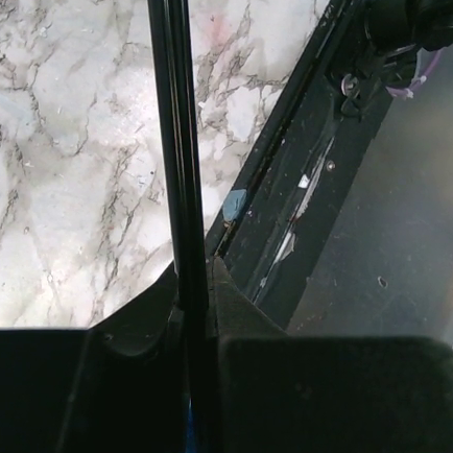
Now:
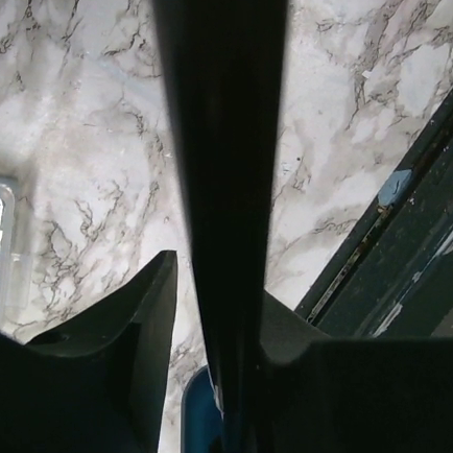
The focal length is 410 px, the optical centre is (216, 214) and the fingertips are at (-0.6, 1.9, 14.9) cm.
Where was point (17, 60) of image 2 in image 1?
out of view
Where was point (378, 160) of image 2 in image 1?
[218, 176]
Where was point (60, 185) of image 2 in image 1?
out of view
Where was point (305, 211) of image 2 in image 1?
[161, 222]
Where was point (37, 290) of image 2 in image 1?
out of view
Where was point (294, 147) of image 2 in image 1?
[147, 162]
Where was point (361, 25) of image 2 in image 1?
[193, 66]
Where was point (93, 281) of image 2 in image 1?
out of view
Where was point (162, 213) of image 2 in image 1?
[21, 223]
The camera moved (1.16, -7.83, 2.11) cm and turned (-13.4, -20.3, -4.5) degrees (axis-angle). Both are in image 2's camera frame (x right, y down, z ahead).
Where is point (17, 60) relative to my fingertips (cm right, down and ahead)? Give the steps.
In image 1: out of view, so can't triangulate
Depth by eye ≈ 26.7 cm
Right of the camera ≈ -13.1 cm
Down from the camera ≈ -10.2 cm
From the fingertips = (right, down, depth) − fingertips = (-13.1, -10.2, 26.7) − (-0.6, 1.9, 14.9) = (-12.5, -12.1, 11.8) cm
Between the fingers? no
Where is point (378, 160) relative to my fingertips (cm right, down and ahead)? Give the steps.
In image 1: (218, 176)
Lens distortion: small
Without the rotation = (218, 176) rotated by (13.4, 20.3, 4.5) degrees = (382, 74)
Shift in y = 74 − 160 = -86 px
Pixels from centre = 74 − 214 = -140 px
Depth = (focal length × move down − pixels from centre × move ahead) ÷ shift = (410 × (-7.83) − (-140) × 2.11) ÷ (-86) = (-3210.3 − (-295.4)) ÷ (-86) = -2914.9 ÷ (-86) = 33.9 cm
Right of the camera = (x − centre x) × depth ÷ focal length = (378 − 216) × 33.9 ÷ 410 = 13.4 cm
Down from the camera = (y − centre y) × depth ÷ focal length = (160 − 214) × 33.9 ÷ 410 = -4.5 cm
From the fingertips = (right, down, depth) − fingertips = (13.4, -4.5, 33.9) − (-0.6, 1.9, 14.9) = (14.0, -6.4, 19.0) cm
Between the fingers? no
